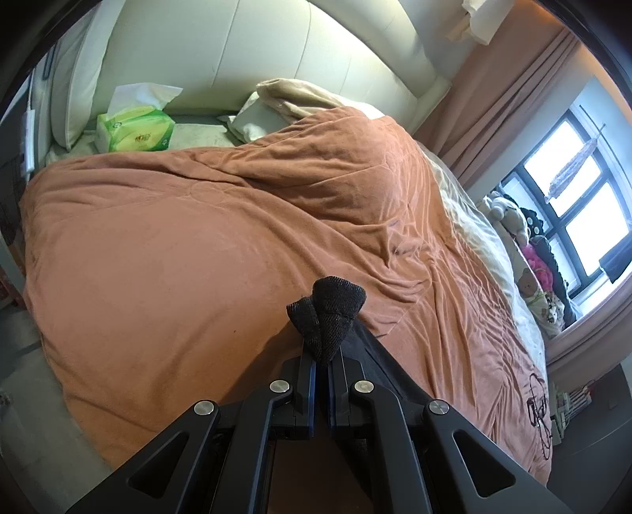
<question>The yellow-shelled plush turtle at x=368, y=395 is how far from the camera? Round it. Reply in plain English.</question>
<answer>I'd need a view that shows the yellow-shelled plush turtle, and this one doesn't.</answer>
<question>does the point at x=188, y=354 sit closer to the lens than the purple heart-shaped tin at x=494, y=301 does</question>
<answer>No purple heart-shaped tin in view, so I can't say.</answer>
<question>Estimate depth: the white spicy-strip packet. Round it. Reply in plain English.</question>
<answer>This image doesn't seem to have a white spicy-strip packet in it.</answer>
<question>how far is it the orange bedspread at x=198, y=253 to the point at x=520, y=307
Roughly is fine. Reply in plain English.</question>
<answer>The point at x=520, y=307 lies at a distance from the orange bedspread at x=198, y=253 of about 1432mm.</answer>
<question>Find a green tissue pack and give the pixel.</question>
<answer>x=136, y=133</answer>
